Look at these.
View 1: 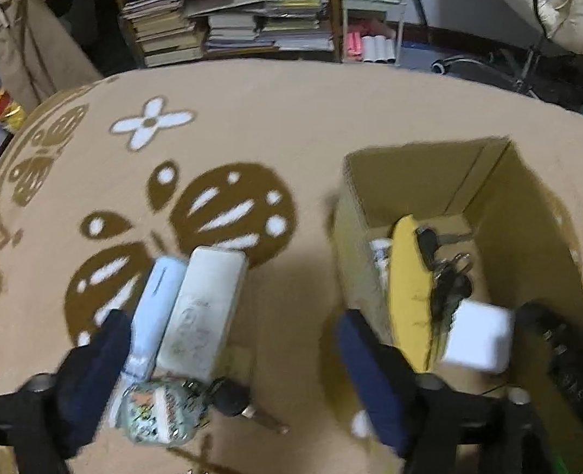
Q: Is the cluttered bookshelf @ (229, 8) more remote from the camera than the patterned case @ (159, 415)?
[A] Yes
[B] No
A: A
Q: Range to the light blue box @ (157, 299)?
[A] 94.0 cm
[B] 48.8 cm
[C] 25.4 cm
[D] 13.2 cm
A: C
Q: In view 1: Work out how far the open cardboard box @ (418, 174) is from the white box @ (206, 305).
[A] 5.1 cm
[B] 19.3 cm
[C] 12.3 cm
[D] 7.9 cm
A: B
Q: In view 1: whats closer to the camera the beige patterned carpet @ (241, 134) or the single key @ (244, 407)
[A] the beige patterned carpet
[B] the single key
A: B
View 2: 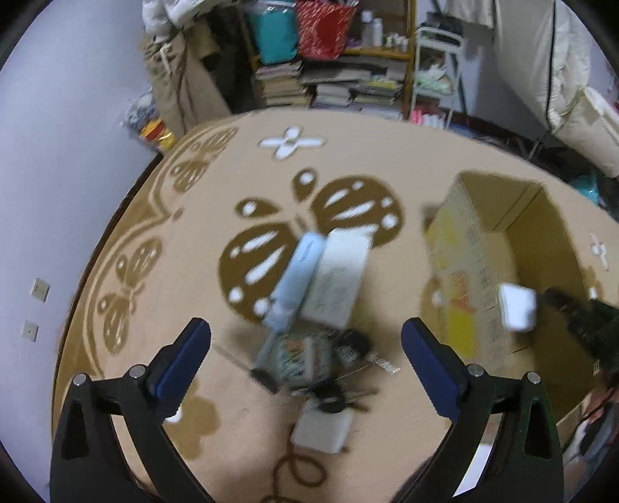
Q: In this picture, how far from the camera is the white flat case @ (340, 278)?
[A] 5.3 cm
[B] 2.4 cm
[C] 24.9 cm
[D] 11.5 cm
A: C
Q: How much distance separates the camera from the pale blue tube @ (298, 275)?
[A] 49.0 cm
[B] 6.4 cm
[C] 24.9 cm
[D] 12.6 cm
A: C
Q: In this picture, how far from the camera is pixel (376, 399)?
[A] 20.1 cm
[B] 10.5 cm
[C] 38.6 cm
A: A
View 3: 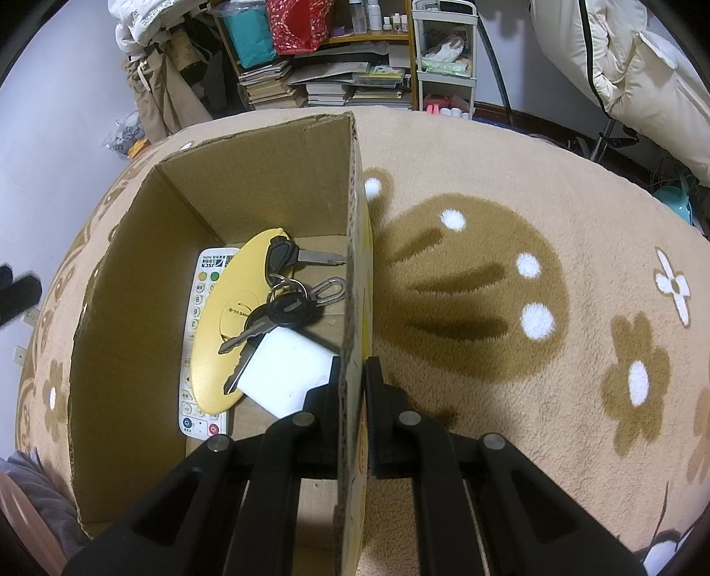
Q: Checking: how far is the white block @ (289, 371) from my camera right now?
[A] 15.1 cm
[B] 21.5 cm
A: A
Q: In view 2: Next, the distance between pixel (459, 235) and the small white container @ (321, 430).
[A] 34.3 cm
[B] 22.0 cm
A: B
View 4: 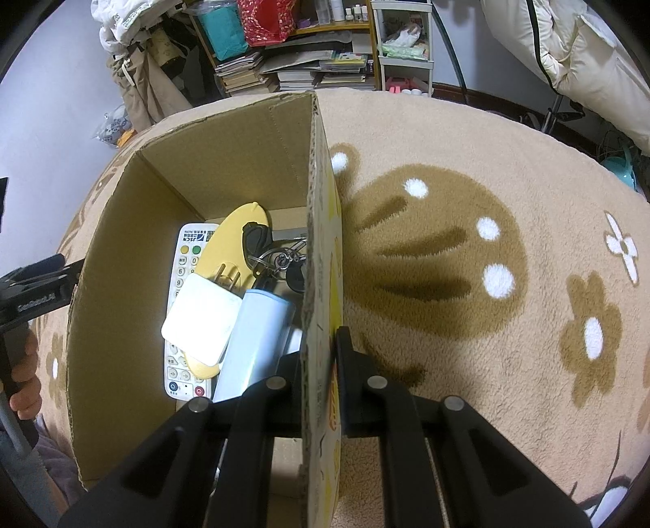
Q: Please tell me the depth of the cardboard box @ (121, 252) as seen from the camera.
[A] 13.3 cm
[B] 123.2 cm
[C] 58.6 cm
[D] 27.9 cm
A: A
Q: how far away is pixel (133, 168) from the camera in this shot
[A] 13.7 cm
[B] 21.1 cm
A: A
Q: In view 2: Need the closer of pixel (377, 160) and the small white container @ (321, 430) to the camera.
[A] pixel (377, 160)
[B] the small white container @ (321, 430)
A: B
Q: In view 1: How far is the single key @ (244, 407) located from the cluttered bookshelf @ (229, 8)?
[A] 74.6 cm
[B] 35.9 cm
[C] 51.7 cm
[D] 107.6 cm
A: D
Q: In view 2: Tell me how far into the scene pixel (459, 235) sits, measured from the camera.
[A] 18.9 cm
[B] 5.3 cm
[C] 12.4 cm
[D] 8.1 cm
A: A
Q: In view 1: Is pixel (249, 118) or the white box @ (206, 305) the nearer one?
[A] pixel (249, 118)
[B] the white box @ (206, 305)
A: B
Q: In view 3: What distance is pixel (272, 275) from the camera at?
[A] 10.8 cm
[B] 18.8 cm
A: B
